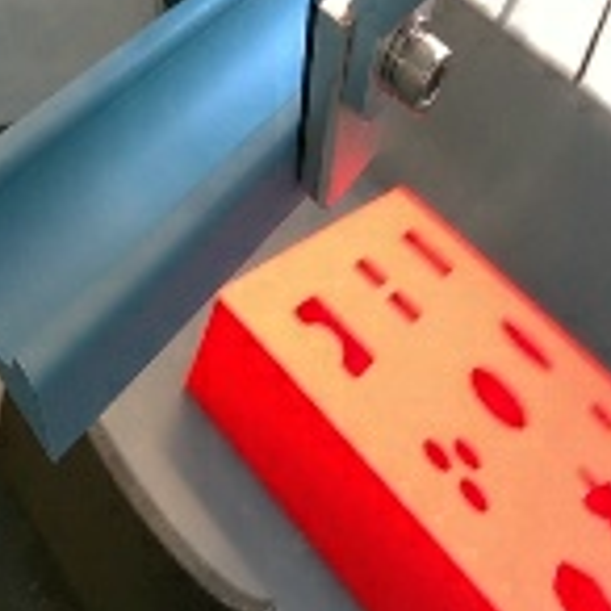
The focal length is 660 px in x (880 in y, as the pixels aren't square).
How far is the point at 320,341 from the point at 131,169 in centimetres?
22.5

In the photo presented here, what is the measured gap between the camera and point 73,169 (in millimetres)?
107

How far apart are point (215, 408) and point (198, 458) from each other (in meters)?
0.023

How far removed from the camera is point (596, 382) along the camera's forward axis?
448mm

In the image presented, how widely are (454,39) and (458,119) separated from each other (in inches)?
2.09

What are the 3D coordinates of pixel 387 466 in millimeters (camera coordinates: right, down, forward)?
(35, 52, 298)

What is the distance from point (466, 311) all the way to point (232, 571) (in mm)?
208

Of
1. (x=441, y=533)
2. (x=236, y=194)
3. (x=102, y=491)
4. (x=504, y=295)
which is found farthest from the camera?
(x=504, y=295)

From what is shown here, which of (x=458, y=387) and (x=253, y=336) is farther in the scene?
(x=458, y=387)

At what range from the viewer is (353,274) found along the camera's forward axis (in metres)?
0.387

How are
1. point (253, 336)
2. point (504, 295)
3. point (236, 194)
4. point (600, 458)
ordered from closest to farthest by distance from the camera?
point (236, 194) → point (253, 336) → point (600, 458) → point (504, 295)

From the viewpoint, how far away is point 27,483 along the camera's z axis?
0.803 ft

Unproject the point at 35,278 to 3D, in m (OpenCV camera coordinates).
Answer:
(-0.043, -0.003, 0.100)

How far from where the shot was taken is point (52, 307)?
99mm

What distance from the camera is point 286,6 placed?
0.142 meters

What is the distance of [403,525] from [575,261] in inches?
12.69

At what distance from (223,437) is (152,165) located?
231 mm

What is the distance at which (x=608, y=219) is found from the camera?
535 millimetres

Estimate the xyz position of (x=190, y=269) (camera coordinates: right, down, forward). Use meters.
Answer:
(-0.021, -0.005, 0.115)

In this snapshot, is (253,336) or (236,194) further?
(253,336)

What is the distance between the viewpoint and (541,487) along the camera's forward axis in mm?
345

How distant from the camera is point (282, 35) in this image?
0.453 feet

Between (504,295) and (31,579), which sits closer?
(31,579)
